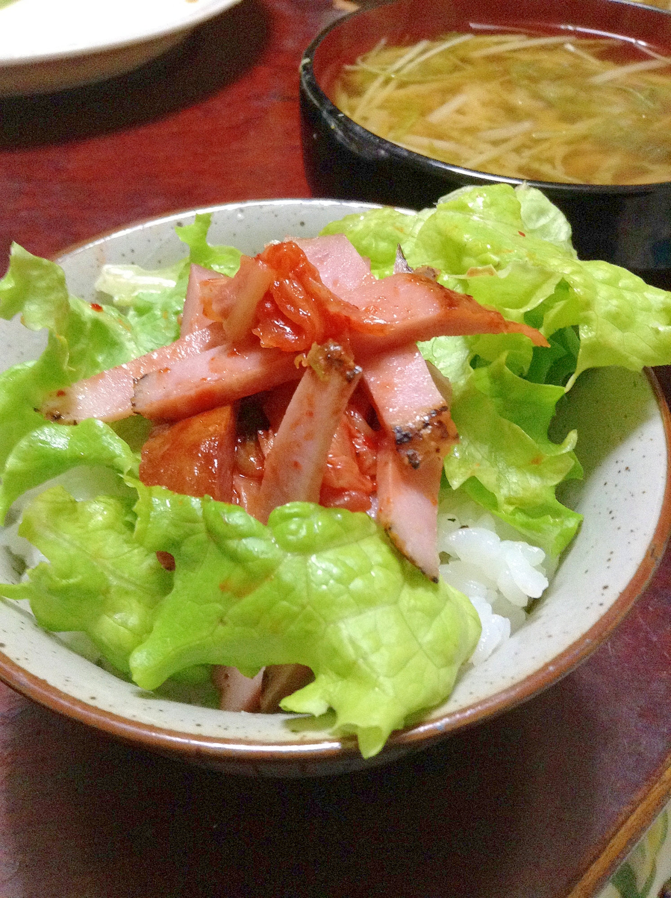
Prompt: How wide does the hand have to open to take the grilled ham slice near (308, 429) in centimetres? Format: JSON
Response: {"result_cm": 1.0}

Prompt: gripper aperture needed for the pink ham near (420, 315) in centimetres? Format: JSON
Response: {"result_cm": 1.3}

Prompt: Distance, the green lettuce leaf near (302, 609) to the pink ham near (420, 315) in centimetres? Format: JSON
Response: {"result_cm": 6.1}

